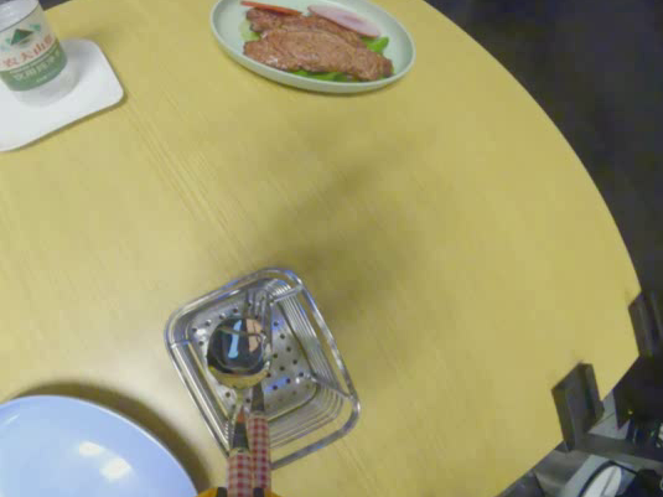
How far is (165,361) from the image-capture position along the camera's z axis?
258mm

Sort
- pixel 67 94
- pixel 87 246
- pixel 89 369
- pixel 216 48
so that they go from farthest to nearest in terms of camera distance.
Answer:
pixel 216 48 → pixel 67 94 → pixel 87 246 → pixel 89 369

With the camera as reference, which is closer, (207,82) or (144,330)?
(144,330)

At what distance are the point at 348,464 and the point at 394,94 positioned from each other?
38.6 centimetres

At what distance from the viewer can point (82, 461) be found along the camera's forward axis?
8.31 inches

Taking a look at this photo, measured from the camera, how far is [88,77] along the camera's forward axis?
0.990 feet

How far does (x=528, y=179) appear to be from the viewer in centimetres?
39.9

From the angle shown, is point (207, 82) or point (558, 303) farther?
point (558, 303)

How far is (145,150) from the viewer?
301 millimetres

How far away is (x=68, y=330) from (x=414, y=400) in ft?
0.90

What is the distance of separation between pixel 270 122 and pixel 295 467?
0.32m

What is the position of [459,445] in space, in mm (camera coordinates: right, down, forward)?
(119, 183, 300)

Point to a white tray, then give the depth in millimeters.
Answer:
(47, 104), 284 millimeters

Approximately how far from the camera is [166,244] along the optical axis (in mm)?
284

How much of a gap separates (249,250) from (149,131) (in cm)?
14.8

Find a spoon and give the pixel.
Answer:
(239, 351)

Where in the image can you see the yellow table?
(410, 233)

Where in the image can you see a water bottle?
(9, 29)

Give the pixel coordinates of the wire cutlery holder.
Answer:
[314, 371]

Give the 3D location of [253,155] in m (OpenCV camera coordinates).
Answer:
(-0.060, -0.089, 0.323)

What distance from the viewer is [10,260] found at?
0.803ft

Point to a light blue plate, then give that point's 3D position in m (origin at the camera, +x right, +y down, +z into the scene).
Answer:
(65, 480), at (-0.192, 0.189, 0.202)

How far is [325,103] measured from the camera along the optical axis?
35.8cm
